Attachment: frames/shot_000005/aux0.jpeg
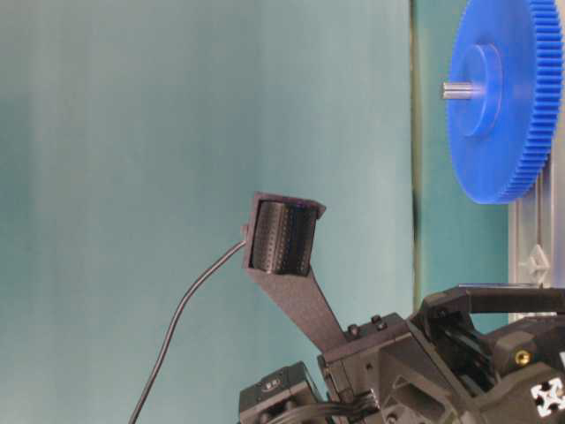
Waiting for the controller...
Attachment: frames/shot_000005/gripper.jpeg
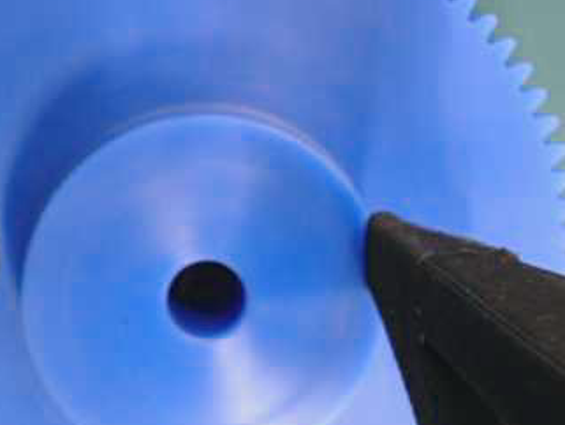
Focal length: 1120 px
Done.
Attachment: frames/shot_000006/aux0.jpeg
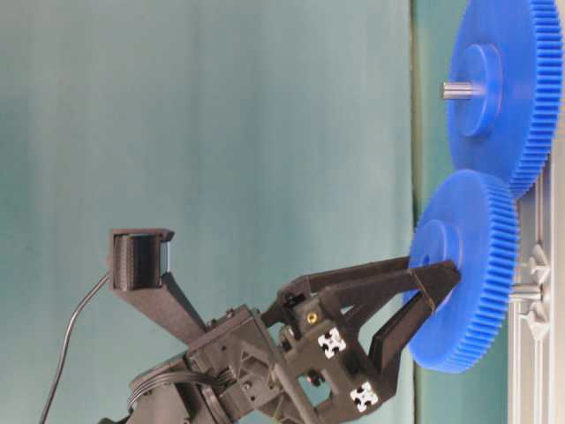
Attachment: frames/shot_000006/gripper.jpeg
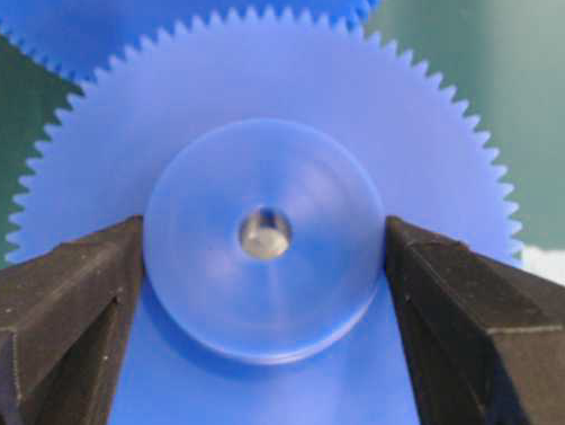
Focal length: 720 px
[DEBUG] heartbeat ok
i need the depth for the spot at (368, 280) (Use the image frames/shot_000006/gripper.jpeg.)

approximately 159 millimetres

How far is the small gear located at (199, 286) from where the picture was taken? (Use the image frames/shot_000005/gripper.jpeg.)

approximately 174 millimetres

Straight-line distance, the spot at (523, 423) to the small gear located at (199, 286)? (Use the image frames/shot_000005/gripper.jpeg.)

approximately 74 millimetres

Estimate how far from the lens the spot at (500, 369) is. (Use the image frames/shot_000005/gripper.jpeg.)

approximately 116 millimetres

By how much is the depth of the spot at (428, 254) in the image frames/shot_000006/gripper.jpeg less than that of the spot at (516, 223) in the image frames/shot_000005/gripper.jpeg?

39 millimetres

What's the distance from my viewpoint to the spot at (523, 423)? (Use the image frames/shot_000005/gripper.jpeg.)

approximately 111 millimetres

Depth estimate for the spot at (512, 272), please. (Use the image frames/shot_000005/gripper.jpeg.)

approximately 130 millimetres

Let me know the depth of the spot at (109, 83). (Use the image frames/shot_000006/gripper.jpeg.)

approximately 160 millimetres

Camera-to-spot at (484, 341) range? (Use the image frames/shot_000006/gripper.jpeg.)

approximately 99 millimetres

